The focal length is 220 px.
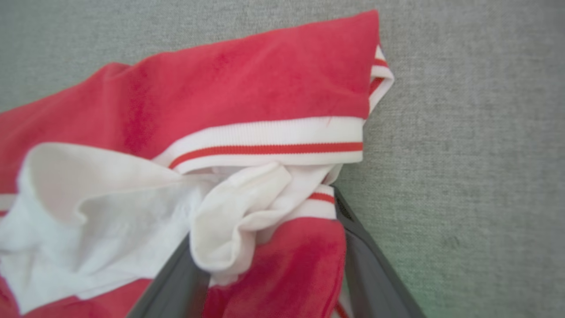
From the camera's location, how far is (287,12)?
11.0cm

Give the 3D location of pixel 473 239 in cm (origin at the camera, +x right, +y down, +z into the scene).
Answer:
(7.5, 3.2, 8.2)

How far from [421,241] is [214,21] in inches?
5.81

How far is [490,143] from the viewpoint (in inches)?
3.30

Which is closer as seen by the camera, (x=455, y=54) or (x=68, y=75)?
(x=455, y=54)

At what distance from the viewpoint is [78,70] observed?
143mm

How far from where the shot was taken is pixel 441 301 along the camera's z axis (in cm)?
8.3

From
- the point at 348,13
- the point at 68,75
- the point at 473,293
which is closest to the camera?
the point at 473,293

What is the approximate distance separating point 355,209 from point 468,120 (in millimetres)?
58

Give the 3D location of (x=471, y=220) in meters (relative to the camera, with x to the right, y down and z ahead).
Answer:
(0.075, 0.025, 0.083)

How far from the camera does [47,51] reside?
6.24 inches

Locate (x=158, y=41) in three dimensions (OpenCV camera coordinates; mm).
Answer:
(-72, -69, 127)

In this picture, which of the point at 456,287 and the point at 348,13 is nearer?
the point at 456,287

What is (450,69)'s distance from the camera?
0.090 metres

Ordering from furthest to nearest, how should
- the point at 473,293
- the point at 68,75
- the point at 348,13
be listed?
the point at 68,75 → the point at 348,13 → the point at 473,293

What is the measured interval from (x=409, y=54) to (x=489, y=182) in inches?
2.44

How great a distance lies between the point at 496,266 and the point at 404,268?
3.4cm

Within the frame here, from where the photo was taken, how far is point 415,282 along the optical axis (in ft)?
0.280

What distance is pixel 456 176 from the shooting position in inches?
3.37

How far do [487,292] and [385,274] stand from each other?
0.056 meters

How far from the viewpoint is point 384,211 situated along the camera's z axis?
90mm

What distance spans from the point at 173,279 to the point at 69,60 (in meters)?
0.181
